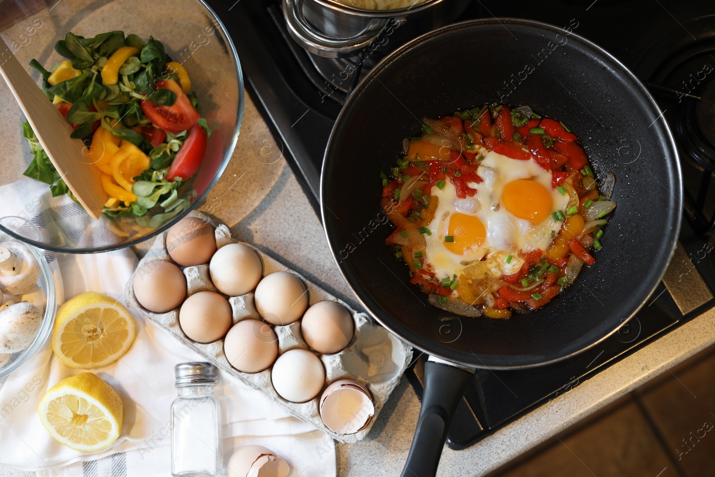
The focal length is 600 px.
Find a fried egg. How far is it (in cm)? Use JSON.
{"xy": [493, 218], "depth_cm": 49.3}
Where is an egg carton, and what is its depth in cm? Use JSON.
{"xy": [346, 364], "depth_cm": 51.6}
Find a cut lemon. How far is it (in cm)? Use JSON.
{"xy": [82, 412], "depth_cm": 51.5}
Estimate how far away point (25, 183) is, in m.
0.543
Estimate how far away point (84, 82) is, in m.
0.507
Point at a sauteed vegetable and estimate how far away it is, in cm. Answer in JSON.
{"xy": [494, 209], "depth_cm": 49.4}
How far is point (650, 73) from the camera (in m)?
0.492
